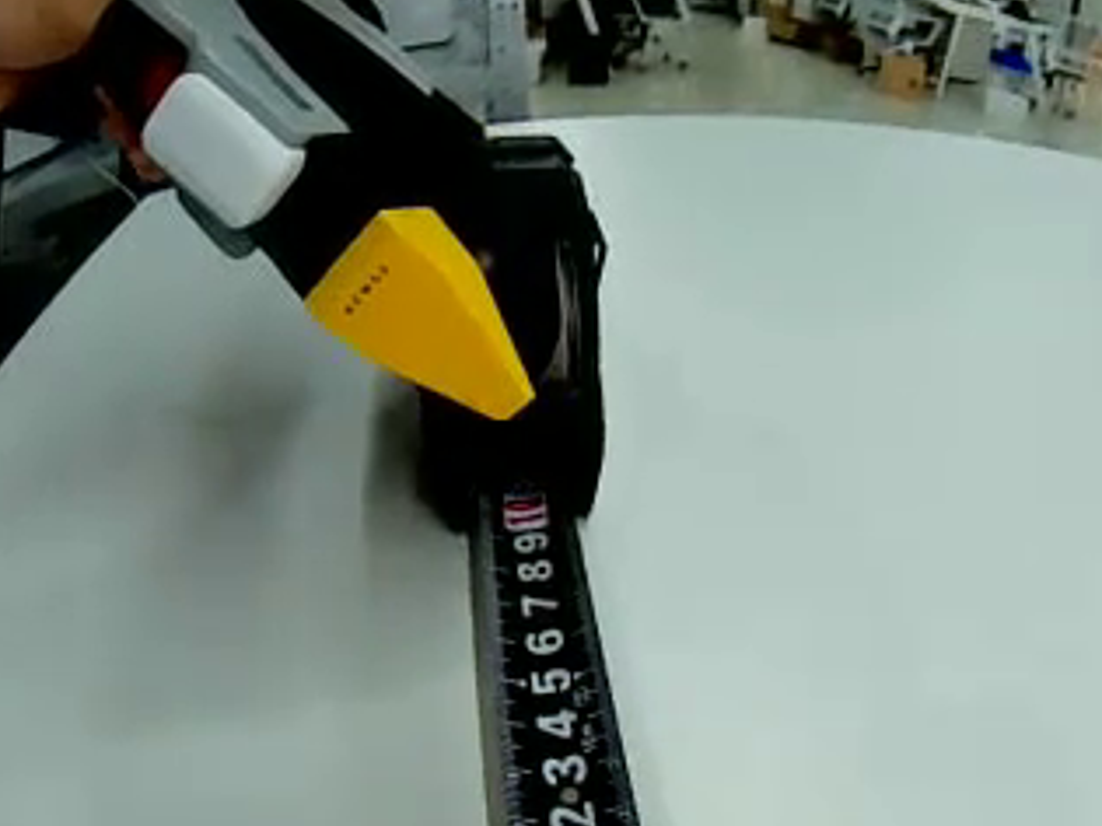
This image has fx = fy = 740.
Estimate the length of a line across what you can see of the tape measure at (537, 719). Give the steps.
Real size: about 2.4 cm
Endpoints: (487, 731), (614, 703)
Size in the image = sqrt((614 - 487)^2 + (731 - 703)^2) = 130 px
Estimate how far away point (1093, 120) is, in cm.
359.1
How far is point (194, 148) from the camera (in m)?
0.12
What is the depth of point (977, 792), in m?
0.13
